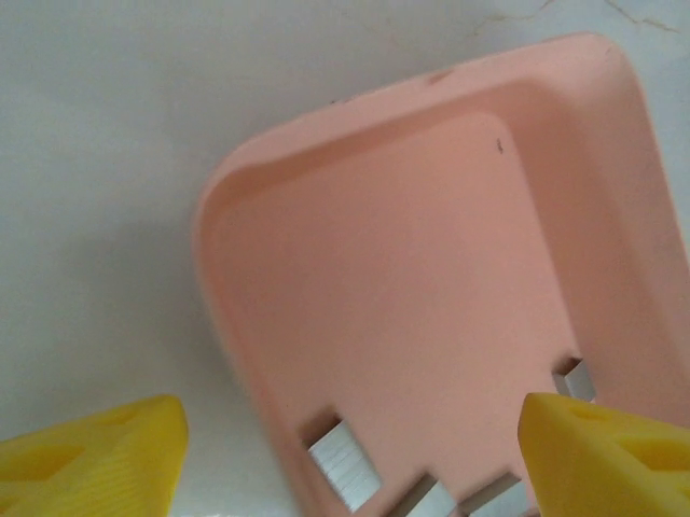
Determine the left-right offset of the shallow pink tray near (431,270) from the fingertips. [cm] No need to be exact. 3cm right
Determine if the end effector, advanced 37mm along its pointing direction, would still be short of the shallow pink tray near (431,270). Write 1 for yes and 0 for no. 1
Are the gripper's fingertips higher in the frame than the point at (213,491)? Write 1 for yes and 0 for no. 1
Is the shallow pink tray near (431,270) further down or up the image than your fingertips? up
